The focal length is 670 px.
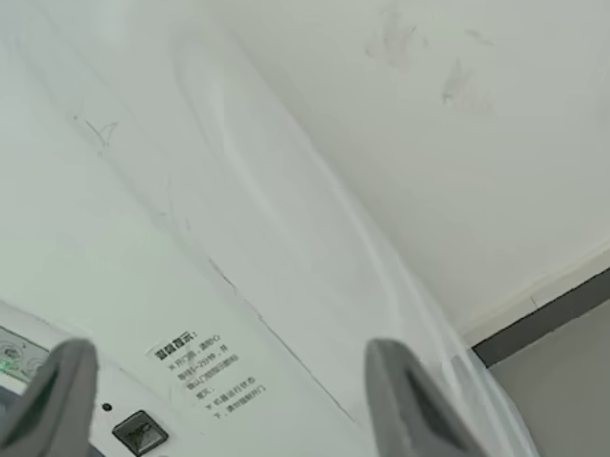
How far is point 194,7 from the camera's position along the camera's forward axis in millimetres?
640

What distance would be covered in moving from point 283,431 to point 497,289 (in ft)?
2.386

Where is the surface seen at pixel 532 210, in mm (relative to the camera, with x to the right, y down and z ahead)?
(297, -21, 936)

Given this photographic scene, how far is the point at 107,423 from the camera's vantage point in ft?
1.097

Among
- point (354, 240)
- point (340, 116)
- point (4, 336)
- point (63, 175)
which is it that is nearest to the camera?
point (63, 175)

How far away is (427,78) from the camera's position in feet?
2.869

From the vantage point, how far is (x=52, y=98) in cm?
25.6

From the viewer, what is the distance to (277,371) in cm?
29.9

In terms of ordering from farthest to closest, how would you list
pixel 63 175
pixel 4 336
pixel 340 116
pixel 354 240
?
pixel 340 116 → pixel 354 240 → pixel 4 336 → pixel 63 175

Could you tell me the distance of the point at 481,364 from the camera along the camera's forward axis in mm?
925

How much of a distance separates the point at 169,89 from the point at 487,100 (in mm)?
575

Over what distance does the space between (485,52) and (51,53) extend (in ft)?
2.234

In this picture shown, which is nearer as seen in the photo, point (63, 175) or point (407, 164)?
point (63, 175)

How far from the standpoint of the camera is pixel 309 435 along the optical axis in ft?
1.024

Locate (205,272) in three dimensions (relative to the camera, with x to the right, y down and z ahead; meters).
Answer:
(-0.042, 0.018, 0.281)

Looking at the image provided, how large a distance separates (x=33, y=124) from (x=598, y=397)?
0.787 meters

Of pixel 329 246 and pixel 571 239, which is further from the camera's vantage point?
pixel 571 239

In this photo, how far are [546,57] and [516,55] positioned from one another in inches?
1.38

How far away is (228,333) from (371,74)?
63.7 cm

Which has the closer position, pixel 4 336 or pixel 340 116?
pixel 4 336

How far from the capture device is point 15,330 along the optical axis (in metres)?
0.312

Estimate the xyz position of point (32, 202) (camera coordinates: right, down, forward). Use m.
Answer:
(-0.112, -0.012, 0.268)

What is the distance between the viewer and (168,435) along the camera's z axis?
1.100 ft
